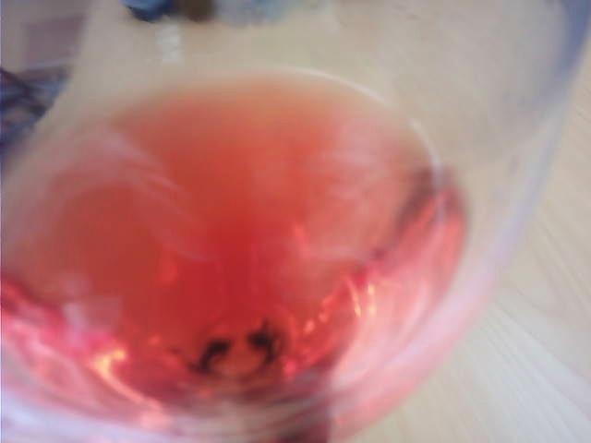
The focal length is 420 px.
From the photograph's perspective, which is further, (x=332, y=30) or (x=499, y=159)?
(x=332, y=30)

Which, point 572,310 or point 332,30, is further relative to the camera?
point 332,30

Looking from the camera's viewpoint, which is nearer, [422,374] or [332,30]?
[422,374]

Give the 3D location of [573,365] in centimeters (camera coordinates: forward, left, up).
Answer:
(27.7, -18.0, -9.5)

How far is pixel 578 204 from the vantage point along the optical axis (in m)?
0.375

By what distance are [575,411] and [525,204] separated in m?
0.183

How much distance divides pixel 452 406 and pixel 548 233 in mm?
179

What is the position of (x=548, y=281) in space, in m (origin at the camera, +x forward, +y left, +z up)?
(0.323, -0.189, -0.047)

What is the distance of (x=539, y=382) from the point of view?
271 mm

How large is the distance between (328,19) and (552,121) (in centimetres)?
39.9

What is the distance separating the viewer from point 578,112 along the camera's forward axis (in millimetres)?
471

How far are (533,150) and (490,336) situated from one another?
0.726ft

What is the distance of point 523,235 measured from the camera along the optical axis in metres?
0.356

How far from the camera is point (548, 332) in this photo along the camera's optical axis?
29.5 centimetres

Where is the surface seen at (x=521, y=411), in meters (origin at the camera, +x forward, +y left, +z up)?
(0.260, -0.136, -0.118)

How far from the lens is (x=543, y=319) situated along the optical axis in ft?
0.990

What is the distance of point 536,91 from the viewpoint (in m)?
0.492

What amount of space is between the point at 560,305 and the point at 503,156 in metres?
0.167

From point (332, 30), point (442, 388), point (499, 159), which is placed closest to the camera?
point (442, 388)

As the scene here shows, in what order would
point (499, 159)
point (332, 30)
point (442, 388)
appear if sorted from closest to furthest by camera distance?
1. point (442, 388)
2. point (499, 159)
3. point (332, 30)

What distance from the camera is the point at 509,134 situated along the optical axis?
1.450 feet

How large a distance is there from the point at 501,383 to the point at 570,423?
0.042 m

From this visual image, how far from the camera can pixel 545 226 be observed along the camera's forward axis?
0.362m
